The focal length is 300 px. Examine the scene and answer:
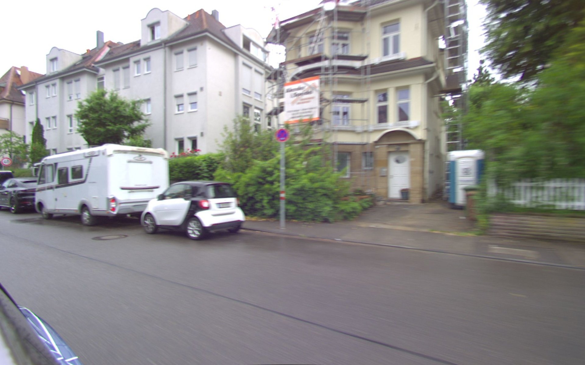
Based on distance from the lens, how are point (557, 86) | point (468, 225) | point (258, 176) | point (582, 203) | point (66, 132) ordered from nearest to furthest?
1. point (557, 86)
2. point (582, 203)
3. point (468, 225)
4. point (258, 176)
5. point (66, 132)

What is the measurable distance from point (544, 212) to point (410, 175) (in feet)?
24.8

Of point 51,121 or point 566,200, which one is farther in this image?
point 51,121

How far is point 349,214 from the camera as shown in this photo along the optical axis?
10585 mm

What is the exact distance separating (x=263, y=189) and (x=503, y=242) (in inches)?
280

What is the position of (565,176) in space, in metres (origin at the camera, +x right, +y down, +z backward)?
(6.39, -0.10, -6.99)

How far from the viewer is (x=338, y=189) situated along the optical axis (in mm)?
10535

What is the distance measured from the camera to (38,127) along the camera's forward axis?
82.0 feet

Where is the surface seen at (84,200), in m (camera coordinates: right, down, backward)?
(-6.81, 0.63, -10.17)

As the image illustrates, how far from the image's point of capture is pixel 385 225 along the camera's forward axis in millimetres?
9293

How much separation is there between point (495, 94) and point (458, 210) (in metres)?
5.96

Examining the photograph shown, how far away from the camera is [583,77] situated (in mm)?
6271

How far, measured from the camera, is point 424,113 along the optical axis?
14.1 meters

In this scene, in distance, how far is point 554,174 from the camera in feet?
23.2

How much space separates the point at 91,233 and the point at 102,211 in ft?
3.60

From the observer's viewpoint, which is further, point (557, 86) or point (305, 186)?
point (305, 186)

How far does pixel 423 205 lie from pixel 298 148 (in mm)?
5929

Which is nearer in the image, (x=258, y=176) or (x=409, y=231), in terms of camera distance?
(x=409, y=231)

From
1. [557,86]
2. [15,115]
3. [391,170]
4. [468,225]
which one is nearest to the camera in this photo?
[557,86]

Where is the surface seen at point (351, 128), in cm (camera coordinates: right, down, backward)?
(317, -259, -1529)

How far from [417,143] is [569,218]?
7.50 meters

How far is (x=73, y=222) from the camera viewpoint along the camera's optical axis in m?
11.3

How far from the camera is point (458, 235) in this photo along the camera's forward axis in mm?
7716
